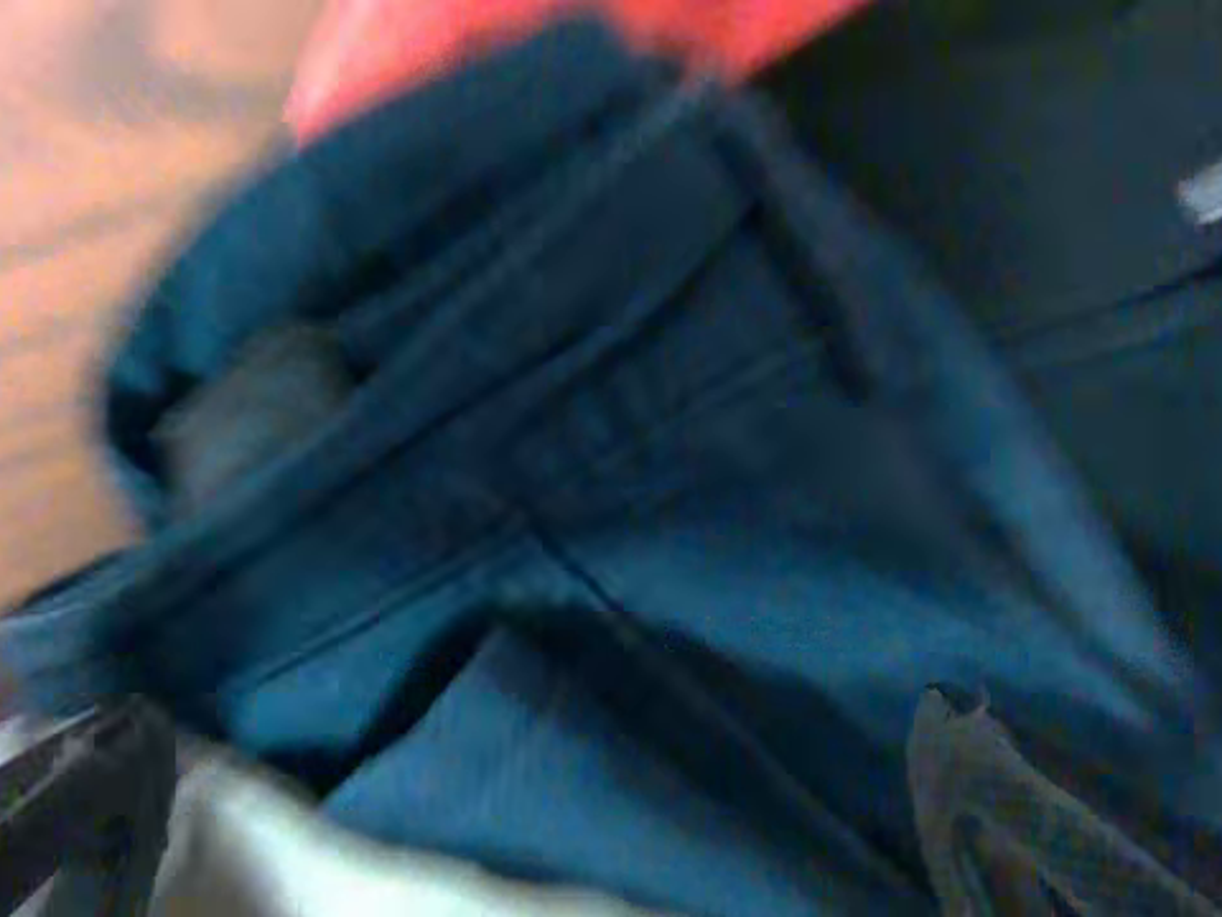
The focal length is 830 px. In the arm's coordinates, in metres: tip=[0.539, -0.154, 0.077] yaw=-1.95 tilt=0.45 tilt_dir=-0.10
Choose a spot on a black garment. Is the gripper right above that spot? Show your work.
Black garment: at (1103, 179)
Where the gripper would land: (588, 618)
Offset right in the picture ≈ 0.099 m
Offset up in the picture ≈ 0.088 m
Picture right, in the arm's axes = (cos(yaw), sin(yaw)) = (cos(-1.95), sin(-1.95)) = (-0.370, -0.929)
Picture up, in the arm's axes = (-sin(yaw), cos(yaw)) = (0.929, -0.370)
Move = offset right × picture right + offset up × picture up = 0.099 × (-0.370, -0.929) + 0.088 × (0.929, -0.370) = (0.045, -0.125) m
New position = tip + move = (0.539, -0.154) + (0.045, -0.125) = (0.584, -0.279) m
Length of the move = √(0.045² + (-0.125)²) = 0.133 m
Lined up (within 0.02 m)? 0.133 ≥ 0.02, so no
